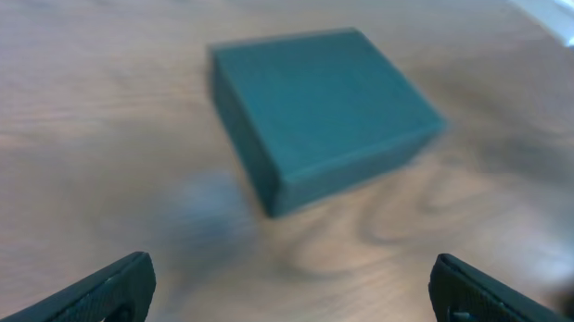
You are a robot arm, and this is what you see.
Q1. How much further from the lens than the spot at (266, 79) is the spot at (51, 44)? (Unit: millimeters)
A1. 77 millimetres

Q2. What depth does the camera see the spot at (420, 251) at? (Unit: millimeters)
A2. 329 millimetres

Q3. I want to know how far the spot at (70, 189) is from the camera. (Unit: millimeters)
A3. 288 millimetres

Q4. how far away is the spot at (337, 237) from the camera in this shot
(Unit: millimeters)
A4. 317 millimetres

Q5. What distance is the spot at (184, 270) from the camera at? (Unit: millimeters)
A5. 269 millimetres

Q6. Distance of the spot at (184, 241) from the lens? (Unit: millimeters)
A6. 283 millimetres

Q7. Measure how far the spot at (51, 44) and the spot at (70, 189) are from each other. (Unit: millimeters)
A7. 221 millimetres

